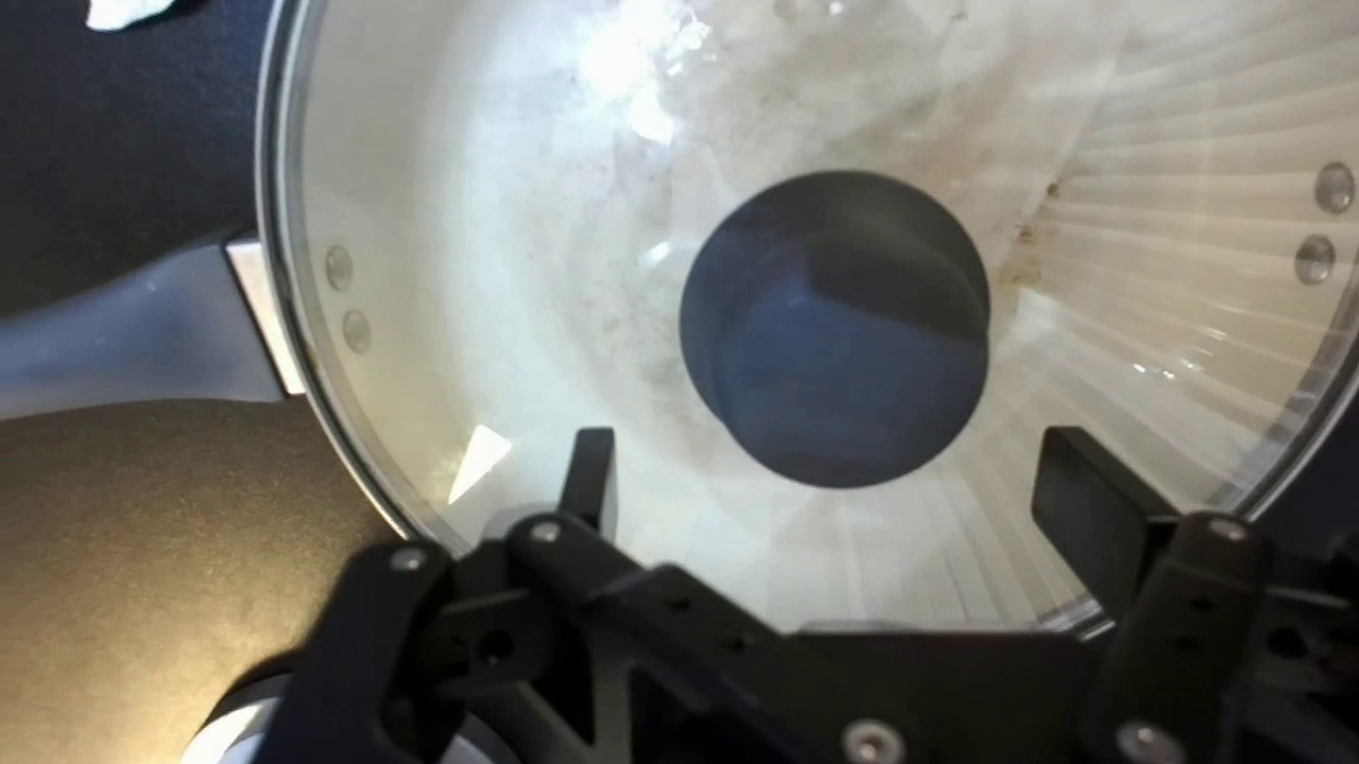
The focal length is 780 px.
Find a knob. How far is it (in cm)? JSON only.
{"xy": [839, 323], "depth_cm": 14.2}
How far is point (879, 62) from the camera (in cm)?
23.3
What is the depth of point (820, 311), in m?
0.14
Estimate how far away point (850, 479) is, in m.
0.15
